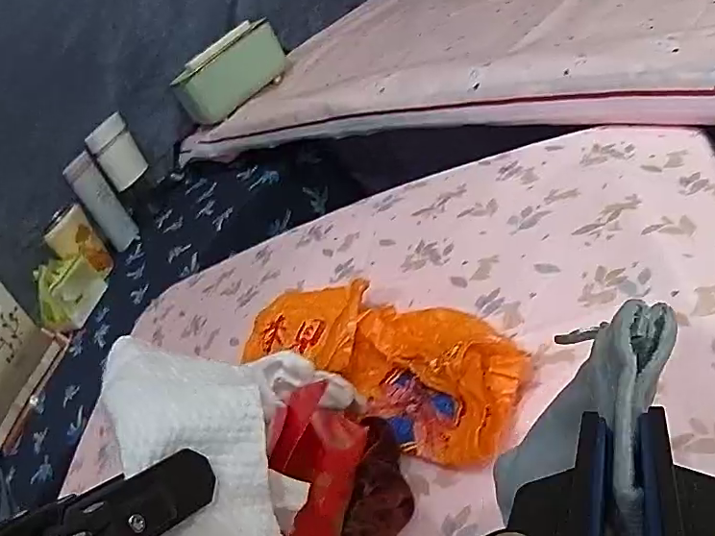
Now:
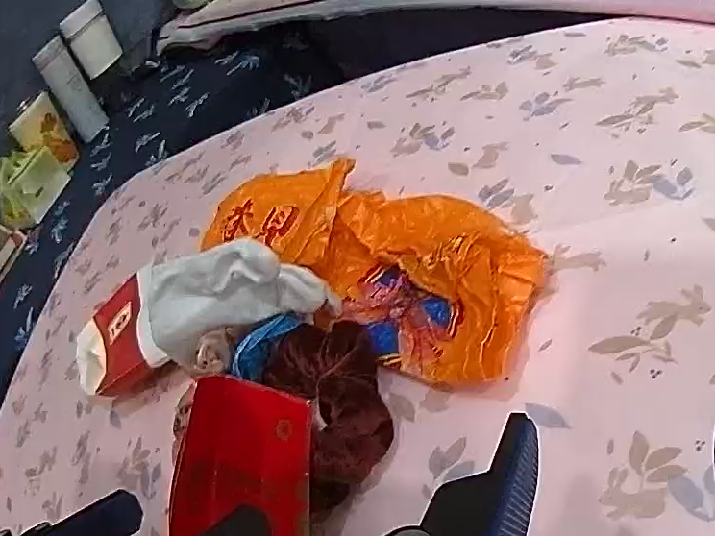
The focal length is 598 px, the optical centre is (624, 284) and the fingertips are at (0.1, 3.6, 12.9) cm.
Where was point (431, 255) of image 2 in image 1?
[436, 360]
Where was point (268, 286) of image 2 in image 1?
[306, 389]
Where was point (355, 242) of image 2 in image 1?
[373, 350]
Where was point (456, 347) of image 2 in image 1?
[460, 434]
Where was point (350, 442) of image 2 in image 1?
[379, 513]
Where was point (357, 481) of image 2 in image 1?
out of view
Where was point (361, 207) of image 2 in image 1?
[377, 321]
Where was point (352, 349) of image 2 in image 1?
[378, 439]
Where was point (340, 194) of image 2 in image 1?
[359, 309]
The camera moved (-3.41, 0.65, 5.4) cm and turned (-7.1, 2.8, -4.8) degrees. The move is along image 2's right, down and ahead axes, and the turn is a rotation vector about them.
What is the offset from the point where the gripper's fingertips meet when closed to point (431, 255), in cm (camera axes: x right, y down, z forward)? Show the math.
In image 1: (436, 360)
Lens distortion: too large to triangulate
Depth ≈ 26.4 cm
Right of the camera ≈ -8.8 cm
Down from the camera ≈ -1.3 cm
From the fingertips = (right, down, depth) - fingertips = (-8.8, -1.3, 26.4) - (0.1, 3.6, 12.9) = (-8.9, -4.9, 13.5) cm
Between the fingers? no
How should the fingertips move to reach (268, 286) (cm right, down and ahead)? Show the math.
In image 1: (306, 389)
Lens distortion: too large to triangulate
Depth ≈ 22.4 cm
Right of the camera ≈ -15.3 cm
Down from the camera ≈ 0.1 cm
From the fingertips = (right, down, depth) - fingertips = (-15.3, 0.1, 22.4) - (0.1, 3.6, 12.9) = (-15.4, -3.5, 9.5) cm
Between the fingers? no
